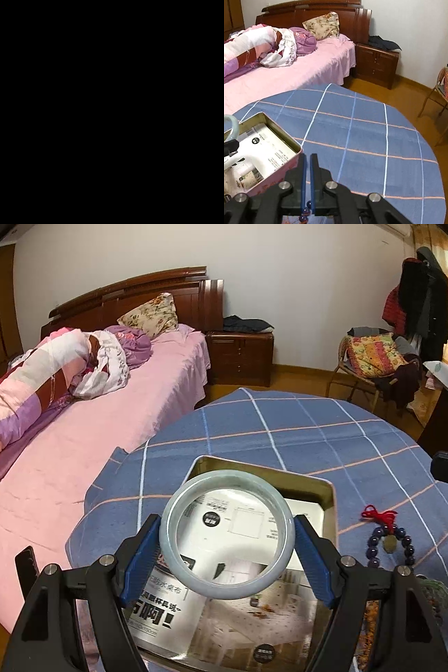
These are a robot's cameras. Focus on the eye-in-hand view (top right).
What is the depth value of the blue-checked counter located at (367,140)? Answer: roughly 307 mm
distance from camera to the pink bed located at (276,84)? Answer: roughly 746 mm
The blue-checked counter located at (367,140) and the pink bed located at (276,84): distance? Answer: roughly 640 mm
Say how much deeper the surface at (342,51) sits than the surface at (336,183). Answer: roughly 1242 mm
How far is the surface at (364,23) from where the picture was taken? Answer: roughly 1468 mm
